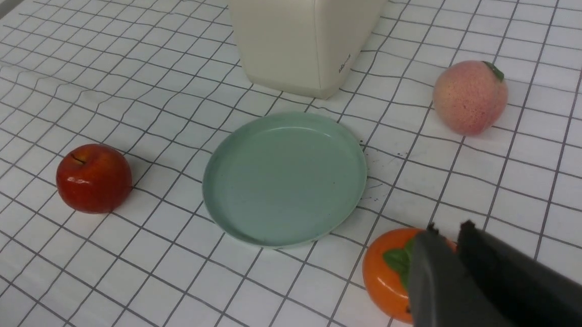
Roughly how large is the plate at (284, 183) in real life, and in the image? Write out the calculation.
True size ≈ 18.6 cm
Edges: (205, 204), (363, 155)
Apparent size = √((363 - 205)² + (204 - 155)²) = 165 px
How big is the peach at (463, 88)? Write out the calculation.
True size ≈ 7.4 cm
Edges: (445, 70), (496, 120)
Apparent size = √((496 - 445)² + (120 - 70)²) = 71 px
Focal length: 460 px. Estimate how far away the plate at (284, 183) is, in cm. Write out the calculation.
Depth = focal length · true size / apparent size = 460 · 18.6 / 165 = 51.9 cm
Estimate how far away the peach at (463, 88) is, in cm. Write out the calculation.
Depth = focal length · true size / apparent size = 460 · 7.4 / 71 = 47.9 cm
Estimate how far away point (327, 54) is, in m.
0.52
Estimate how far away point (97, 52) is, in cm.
78.7
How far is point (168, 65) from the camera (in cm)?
72.1
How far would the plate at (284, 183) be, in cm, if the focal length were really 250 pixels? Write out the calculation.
Depth = focal length · true size / apparent size = 250 · 18.6 / 165 = 28.2 cm
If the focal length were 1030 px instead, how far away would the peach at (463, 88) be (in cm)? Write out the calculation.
Depth = focal length · true size / apparent size = 1030 · 7.4 / 71 = 107.4 cm
